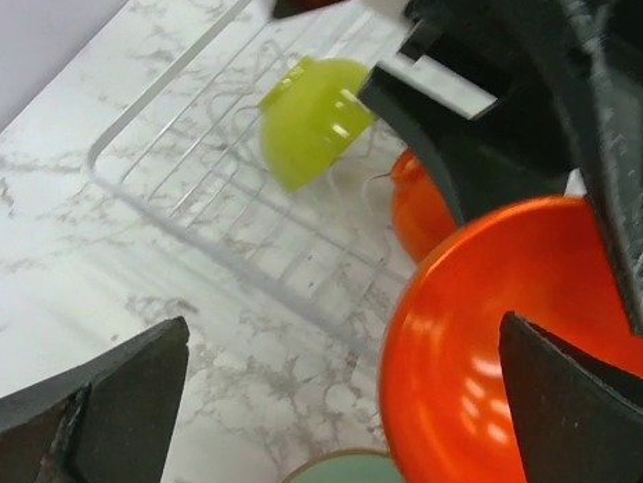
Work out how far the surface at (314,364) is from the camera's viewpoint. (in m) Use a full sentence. The surface at (314,364) has a depth from the camera of 0.401 m.
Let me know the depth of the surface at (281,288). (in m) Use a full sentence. The distance from the camera to the surface at (281,288) is 0.431 m.
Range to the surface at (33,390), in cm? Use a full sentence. The z-distance from the camera to the surface at (33,390) is 9.7 cm.
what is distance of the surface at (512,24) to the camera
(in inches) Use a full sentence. Measured from the camera, the surface at (512,24) is 6.0 in away.
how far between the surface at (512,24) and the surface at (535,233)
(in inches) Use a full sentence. From the surface at (512,24) to the surface at (535,233) it is 2.5 in.
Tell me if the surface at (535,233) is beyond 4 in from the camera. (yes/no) yes
